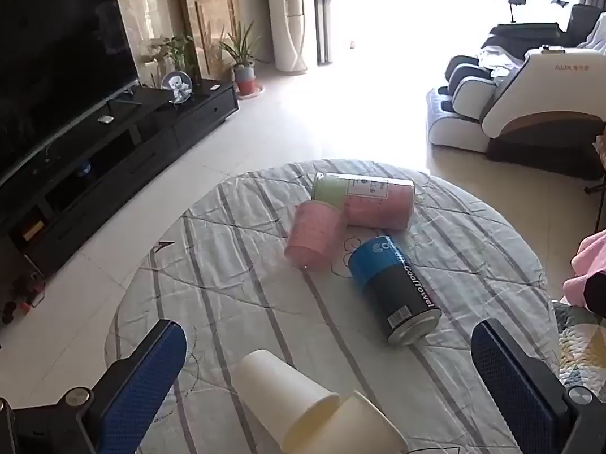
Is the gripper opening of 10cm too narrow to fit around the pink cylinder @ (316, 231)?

no

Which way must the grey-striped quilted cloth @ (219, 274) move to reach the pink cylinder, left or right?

right

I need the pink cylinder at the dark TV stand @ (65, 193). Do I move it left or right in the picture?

left

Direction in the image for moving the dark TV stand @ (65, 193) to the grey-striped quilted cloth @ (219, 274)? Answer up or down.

down

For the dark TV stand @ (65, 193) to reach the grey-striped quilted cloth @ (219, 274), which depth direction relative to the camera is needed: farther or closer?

closer

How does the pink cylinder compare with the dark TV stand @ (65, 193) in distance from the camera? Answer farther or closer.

closer

